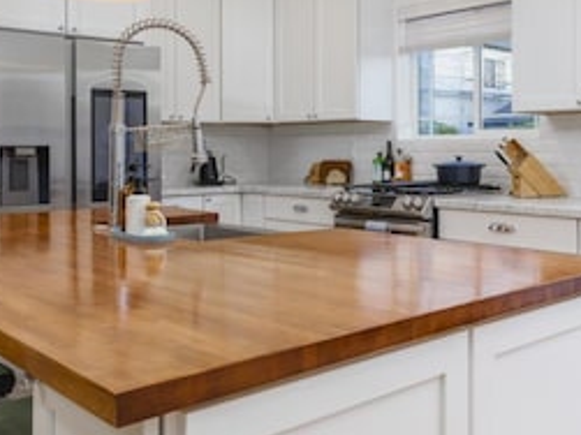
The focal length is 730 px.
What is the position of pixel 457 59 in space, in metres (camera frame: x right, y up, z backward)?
(1.07, 1.02, -4.48)

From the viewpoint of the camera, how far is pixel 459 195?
380 centimetres

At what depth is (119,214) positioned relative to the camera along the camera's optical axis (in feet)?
7.77

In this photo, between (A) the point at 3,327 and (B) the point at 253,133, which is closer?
(A) the point at 3,327

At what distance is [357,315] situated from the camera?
3.94ft

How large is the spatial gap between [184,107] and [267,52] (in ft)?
2.33

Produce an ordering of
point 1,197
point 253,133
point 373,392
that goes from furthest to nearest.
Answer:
point 253,133, point 1,197, point 373,392

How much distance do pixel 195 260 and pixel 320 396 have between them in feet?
2.67

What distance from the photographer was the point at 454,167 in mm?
4090

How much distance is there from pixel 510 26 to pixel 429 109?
2.82 feet

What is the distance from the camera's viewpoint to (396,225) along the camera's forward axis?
382cm

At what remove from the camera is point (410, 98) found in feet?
15.8

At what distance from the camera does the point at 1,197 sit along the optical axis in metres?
4.08

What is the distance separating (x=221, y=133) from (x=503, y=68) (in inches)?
93.4

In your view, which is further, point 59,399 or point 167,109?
point 167,109

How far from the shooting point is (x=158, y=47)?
4.74 meters

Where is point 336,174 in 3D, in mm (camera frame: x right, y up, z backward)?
(348, 312, -5218)

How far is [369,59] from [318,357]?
12.7 ft

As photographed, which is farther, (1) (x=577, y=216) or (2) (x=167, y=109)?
(2) (x=167, y=109)

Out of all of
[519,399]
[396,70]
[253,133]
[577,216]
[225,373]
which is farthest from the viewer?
[253,133]

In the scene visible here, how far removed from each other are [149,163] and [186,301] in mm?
3421

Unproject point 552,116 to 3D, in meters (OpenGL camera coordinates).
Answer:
(1.44, 0.55, -3.79)

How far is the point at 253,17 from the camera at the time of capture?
17.4 ft
